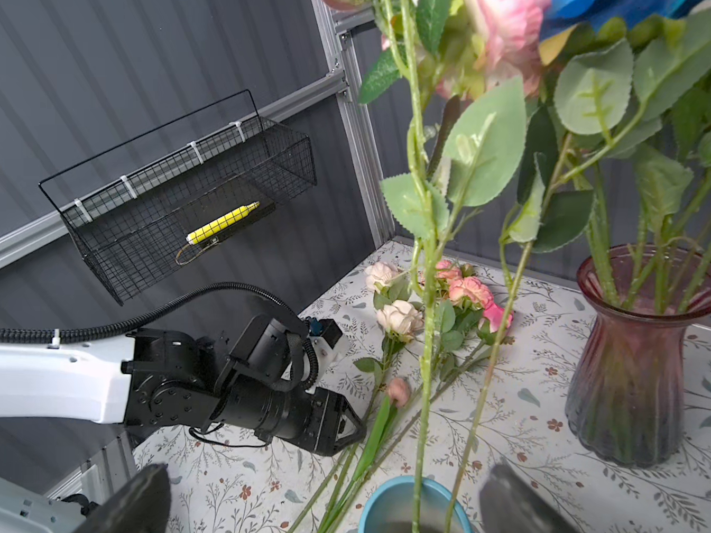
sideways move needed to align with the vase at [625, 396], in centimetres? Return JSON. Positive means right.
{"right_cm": 27.8}
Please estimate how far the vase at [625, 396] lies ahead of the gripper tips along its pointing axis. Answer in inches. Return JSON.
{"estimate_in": 7.7}
